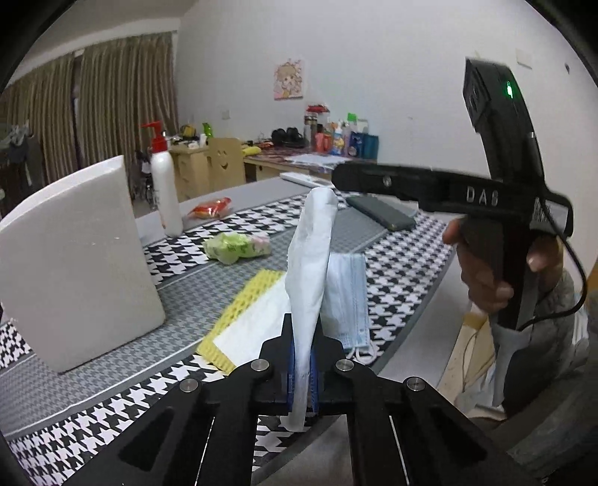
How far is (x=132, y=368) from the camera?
0.503 feet

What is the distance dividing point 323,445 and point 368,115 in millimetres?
1381

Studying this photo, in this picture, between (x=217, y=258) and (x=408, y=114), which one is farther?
(x=408, y=114)

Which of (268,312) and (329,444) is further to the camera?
(268,312)

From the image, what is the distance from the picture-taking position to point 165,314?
213 mm

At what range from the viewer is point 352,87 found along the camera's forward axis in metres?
1.034

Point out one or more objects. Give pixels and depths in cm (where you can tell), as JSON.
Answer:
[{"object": "white tissue", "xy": [312, 246]}, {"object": "yellow sponge cloth", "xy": [246, 303]}, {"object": "light blue face mask", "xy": [347, 299], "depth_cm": 19.3}]

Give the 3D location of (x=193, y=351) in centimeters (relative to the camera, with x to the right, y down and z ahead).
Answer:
(-9.7, 8.3, 18.1)

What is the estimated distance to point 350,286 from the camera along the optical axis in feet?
0.641

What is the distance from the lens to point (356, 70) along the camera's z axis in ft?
3.147

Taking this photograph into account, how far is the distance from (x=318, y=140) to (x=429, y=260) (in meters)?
1.085

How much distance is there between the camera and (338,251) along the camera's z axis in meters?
0.332

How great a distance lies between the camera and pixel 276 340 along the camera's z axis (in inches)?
3.84

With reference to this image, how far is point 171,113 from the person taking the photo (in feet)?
8.572

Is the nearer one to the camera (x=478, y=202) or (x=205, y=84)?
(x=478, y=202)

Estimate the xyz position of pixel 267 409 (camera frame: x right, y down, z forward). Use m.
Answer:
(-0.011, 0.050, 0.066)

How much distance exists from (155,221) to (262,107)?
163.6 centimetres

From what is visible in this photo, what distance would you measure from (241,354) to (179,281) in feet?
0.521
